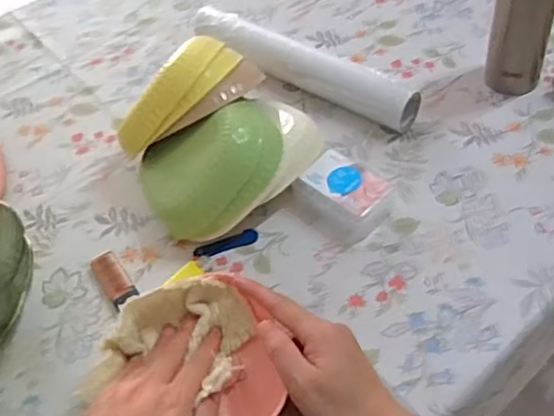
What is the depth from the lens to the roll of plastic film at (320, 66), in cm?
69.3
